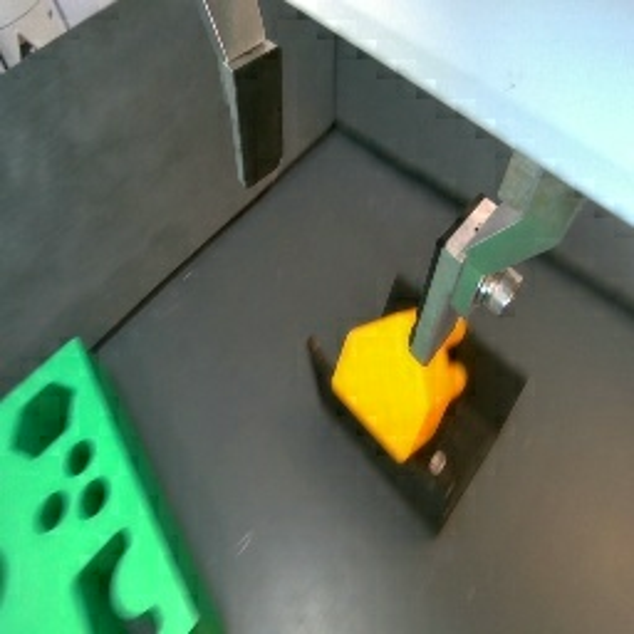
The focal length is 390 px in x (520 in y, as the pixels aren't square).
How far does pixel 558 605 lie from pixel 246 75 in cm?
29.4

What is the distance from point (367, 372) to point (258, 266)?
0.697 feet

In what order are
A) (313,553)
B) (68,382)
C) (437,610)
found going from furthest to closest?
1. (68,382)
2. (313,553)
3. (437,610)

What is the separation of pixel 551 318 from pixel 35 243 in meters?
0.489

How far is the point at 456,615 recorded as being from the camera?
0.830 feet

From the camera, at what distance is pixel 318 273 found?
40.6 centimetres

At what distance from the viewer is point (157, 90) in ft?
1.379

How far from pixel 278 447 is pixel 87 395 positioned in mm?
163

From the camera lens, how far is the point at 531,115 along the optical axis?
6.3cm

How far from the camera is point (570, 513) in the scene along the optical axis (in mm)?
268

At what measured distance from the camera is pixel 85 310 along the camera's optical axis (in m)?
0.400

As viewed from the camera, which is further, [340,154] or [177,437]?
[340,154]

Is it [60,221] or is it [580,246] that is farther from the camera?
[60,221]

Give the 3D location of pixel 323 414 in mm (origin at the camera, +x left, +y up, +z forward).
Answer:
(-12, -61, 333)

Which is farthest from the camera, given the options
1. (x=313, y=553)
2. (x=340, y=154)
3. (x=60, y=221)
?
(x=340, y=154)

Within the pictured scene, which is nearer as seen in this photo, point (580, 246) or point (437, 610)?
point (437, 610)

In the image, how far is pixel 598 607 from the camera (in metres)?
0.243

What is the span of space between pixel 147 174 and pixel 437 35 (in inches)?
16.13

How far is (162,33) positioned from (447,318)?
0.430 m

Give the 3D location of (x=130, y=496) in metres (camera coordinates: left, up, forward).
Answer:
(0.128, -0.095, 0.275)

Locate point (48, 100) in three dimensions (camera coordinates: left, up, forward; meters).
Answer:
(0.260, 0.164, 0.383)

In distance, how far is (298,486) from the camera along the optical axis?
30.9cm

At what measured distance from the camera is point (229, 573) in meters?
0.288
